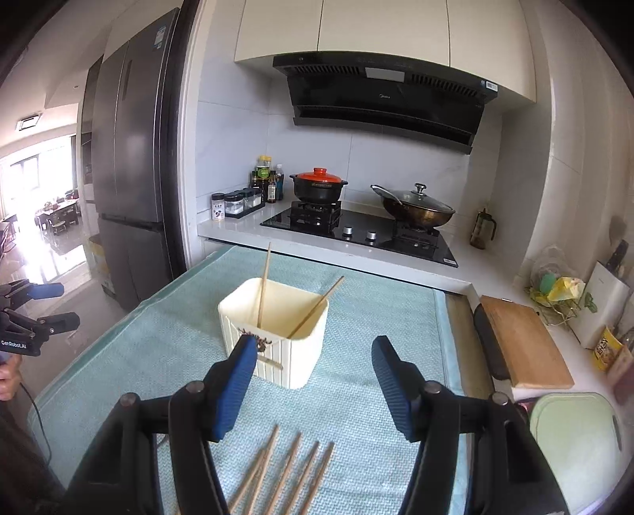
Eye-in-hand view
**Question:** Find how much deeper the point at x=432, y=165 is than the point at x=144, y=382 in this image.
**Answer:** 69.4 cm behind.

**Question:** Could you estimate how far the point at x=371, y=90 is from the camera?
**Answer:** About 81.2 cm.

**Question:** When you look at this picture and think about how far things are from the camera, which would you say is nearer, the point at x=462, y=386 or the point at x=298, y=195?
**Answer:** The point at x=462, y=386 is nearer the lens.

**Question:** hey which is further back, the point at x=428, y=373 or the point at x=230, y=334
**Answer:** I think the point at x=428, y=373.

**Question:** If you measured straight from the point at x=462, y=386 to the point at x=432, y=165 with a ruler, what would you get?
**Answer:** My estimate is 105.4 cm.

**Question:** If you stretched a string from the point at x=428, y=373 straight to the point at x=144, y=382, how long would it be?
**Answer:** Close to 56.3 cm.

